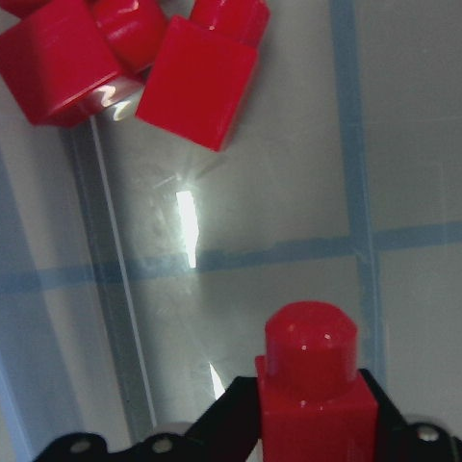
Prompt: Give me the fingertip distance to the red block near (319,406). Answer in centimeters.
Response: 3.8 centimeters in a straight line.

